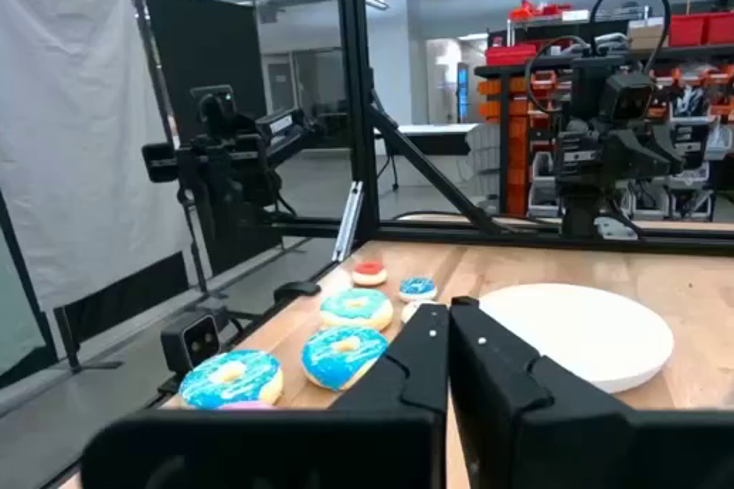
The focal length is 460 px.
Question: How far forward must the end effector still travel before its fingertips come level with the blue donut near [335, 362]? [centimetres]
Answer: Approx. 24.6 cm.

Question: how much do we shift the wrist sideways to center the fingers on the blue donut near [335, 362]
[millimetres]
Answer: 71 mm left.

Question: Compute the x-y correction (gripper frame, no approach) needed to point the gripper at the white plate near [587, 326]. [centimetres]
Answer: 18.3 cm right; 20.1 cm down.

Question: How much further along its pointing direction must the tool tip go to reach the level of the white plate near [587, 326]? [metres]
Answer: Approx. 0.319 m.

